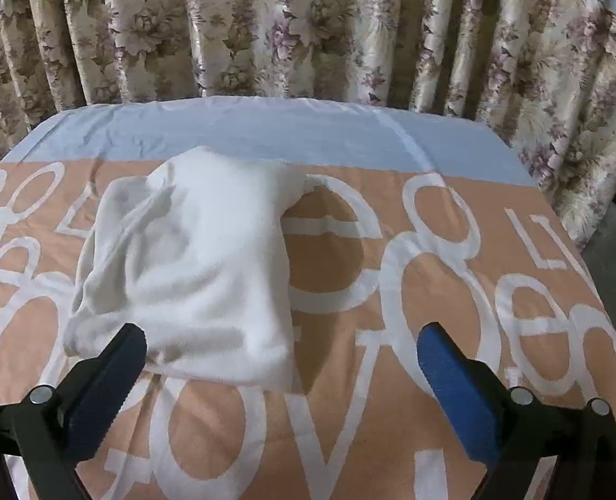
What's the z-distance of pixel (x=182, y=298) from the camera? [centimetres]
24 cm
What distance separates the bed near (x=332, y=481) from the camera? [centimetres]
18 cm
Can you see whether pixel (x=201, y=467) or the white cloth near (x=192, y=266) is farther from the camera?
The white cloth near (x=192, y=266)
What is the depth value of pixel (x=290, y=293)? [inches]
12 in
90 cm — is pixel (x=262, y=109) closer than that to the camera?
Yep
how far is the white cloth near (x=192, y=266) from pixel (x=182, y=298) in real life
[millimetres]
27 mm
